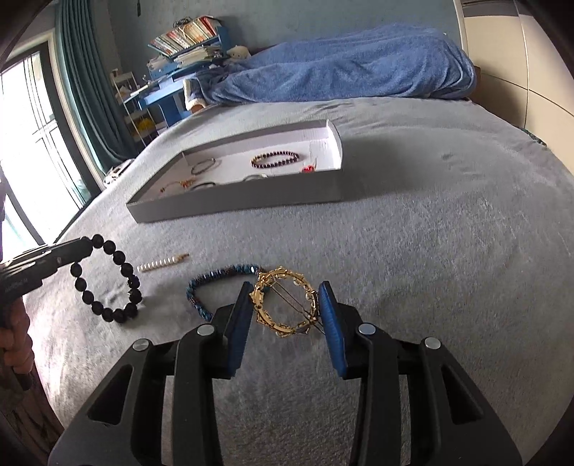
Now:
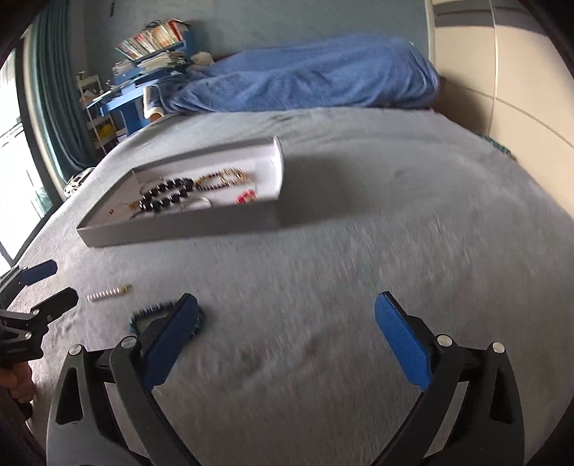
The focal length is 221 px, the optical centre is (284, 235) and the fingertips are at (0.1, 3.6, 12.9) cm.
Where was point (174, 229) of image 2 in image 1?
[233, 201]
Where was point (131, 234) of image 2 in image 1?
[186, 207]
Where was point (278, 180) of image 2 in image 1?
[336, 155]
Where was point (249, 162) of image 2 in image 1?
[302, 144]
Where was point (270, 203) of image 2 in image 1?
[332, 173]
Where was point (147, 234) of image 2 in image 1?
[204, 206]
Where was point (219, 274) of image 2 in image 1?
[284, 240]
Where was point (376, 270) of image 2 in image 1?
[435, 239]
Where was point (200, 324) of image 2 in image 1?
[267, 289]
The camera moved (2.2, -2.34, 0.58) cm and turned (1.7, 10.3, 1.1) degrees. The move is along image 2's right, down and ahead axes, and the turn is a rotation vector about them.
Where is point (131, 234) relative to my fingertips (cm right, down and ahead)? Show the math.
Same point in image 1: (186, 207)
Lens distortion: too large to triangulate
Depth ≈ 21.4 cm
Right of the camera ≈ -17.9 cm
Down from the camera ≈ 0.0 cm
Offset = (right, down, depth) − fingertips = (-17.9, 0.0, 21.4) − (0.1, 3.6, 12.9) = (-18.0, -3.6, 8.5) cm
Between the fingers? no
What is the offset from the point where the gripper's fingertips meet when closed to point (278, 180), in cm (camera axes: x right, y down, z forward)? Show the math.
Same point in image 1: (336, 155)
Lens distortion: too large to triangulate
Depth ≈ 27.8 cm
Right of the camera = (x − centre x) × depth / focal length = (278 − 284) × 27.8 / 221 = -0.8 cm
Down from the camera = (y − centre y) × depth / focal length = (180 − 235) × 27.8 / 221 = -6.9 cm
Offset = (right, down, depth) − fingertips = (-0.8, -6.9, 27.8) − (0.1, 3.6, 12.9) = (-0.9, -10.5, 14.9) cm
Between the fingers? no
